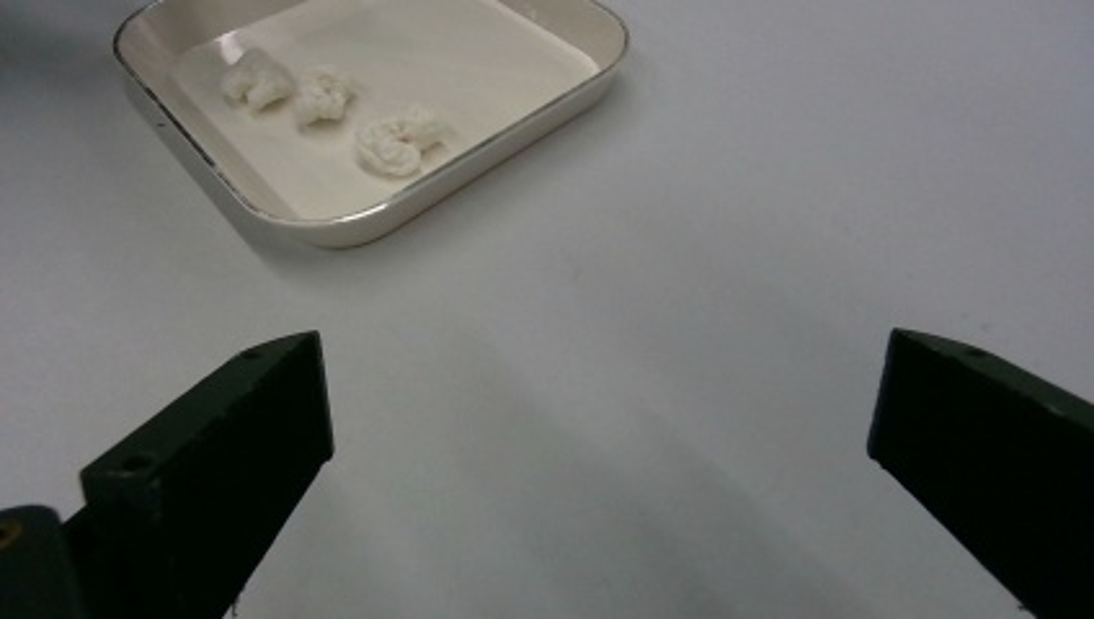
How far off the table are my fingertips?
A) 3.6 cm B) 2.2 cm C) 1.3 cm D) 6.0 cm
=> A) 3.6 cm
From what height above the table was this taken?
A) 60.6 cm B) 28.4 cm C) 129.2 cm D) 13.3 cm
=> D) 13.3 cm
